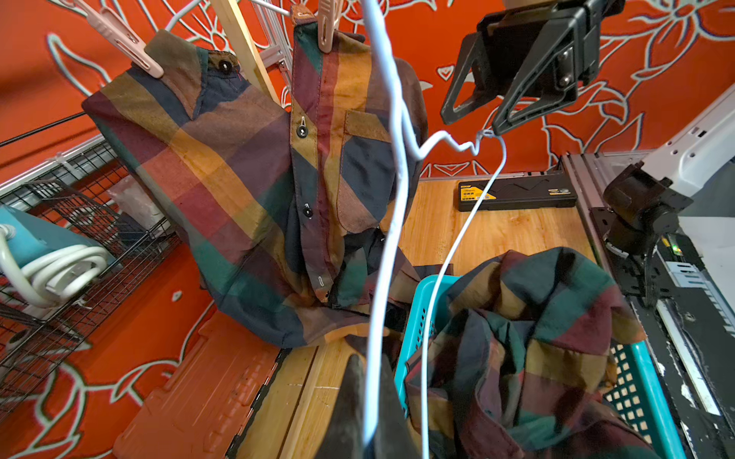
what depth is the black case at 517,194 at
about 61.5 centimetres
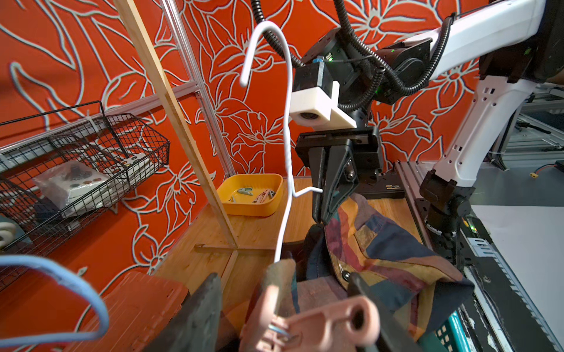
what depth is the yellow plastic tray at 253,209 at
about 65.1 centimetres
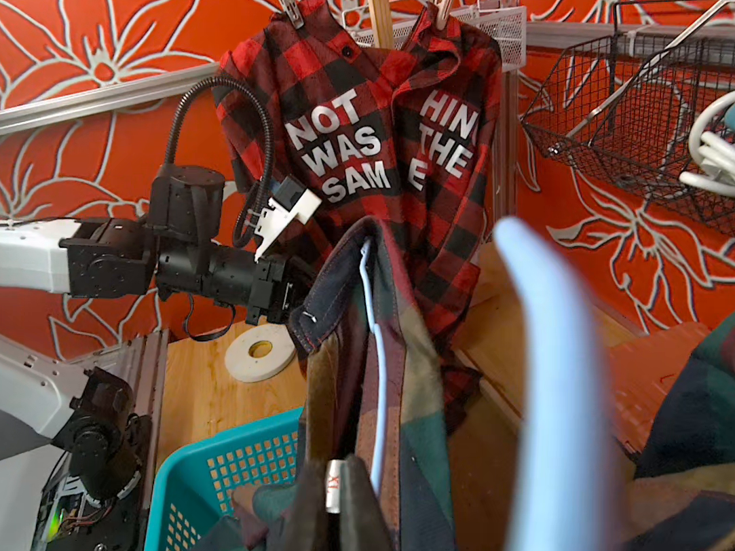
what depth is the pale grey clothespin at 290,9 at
about 49.3 centimetres
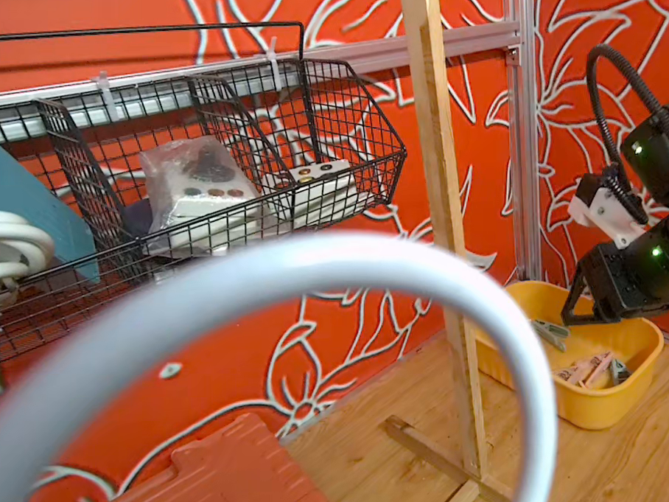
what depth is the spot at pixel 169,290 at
about 4.9 centimetres
